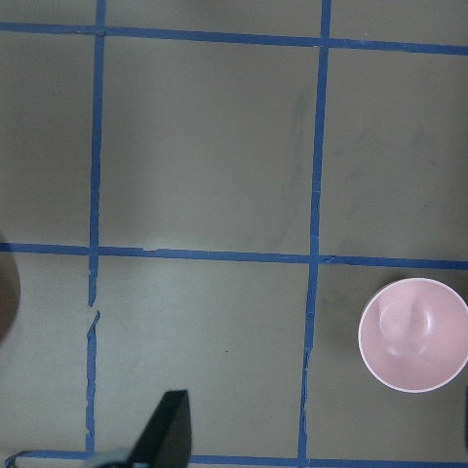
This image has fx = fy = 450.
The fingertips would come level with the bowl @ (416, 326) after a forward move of 34.6 centimetres.
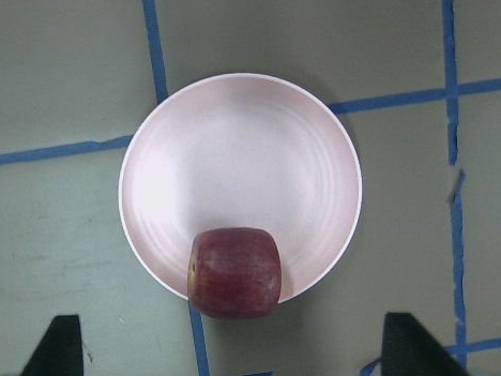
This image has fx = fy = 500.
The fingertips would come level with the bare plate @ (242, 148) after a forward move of 27.3 centimetres.
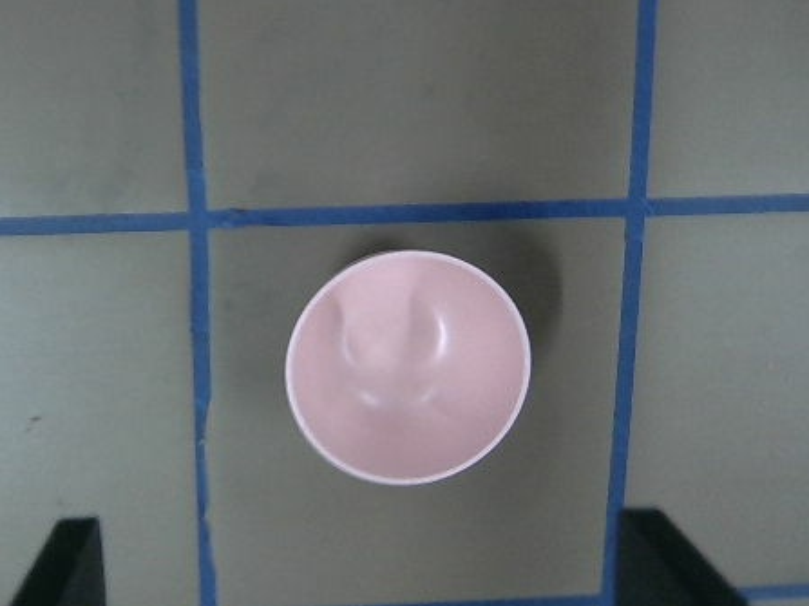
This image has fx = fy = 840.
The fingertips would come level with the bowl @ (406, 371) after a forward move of 29.7 centimetres.
